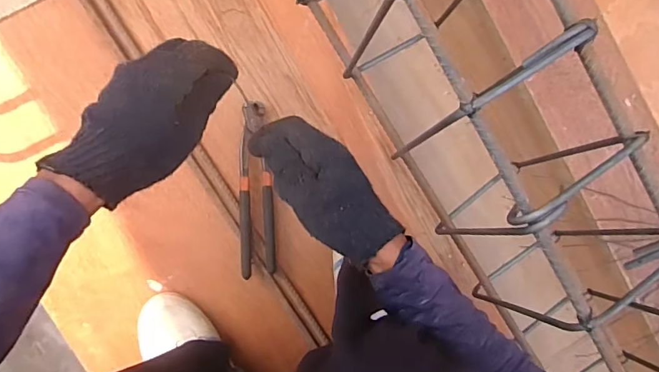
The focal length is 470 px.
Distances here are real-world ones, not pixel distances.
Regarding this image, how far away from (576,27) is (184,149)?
0.318 meters

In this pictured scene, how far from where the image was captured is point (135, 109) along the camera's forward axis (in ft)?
1.127

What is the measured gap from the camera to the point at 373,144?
0.676 metres

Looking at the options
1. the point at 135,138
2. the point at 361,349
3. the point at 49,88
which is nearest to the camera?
the point at 361,349

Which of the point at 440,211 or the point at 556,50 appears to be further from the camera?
the point at 440,211

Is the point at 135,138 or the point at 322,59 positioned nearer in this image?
the point at 135,138

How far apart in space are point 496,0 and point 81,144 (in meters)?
0.598

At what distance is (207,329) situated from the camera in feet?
2.046

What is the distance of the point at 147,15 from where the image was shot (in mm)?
652

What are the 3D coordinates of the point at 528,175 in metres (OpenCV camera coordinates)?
(0.309, -0.015, 0.712)

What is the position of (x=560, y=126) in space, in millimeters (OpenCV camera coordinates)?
(350, -89, 696)

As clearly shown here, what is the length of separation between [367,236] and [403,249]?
3.2 cm

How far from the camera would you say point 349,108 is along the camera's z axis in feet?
2.205

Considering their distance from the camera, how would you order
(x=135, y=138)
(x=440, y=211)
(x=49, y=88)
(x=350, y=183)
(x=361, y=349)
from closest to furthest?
(x=361, y=349) → (x=135, y=138) → (x=350, y=183) → (x=440, y=211) → (x=49, y=88)

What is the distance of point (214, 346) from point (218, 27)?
413mm

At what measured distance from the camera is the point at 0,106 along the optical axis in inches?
25.35

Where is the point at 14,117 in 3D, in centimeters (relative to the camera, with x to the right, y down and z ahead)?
(-40.2, -8.6, 64.8)

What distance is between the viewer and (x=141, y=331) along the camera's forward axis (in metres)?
0.619

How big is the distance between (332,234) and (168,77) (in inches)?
6.60

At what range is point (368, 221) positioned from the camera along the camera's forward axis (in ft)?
1.255

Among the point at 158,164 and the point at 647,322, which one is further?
the point at 647,322

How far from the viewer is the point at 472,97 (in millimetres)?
343

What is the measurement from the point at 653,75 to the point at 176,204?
2.391 ft
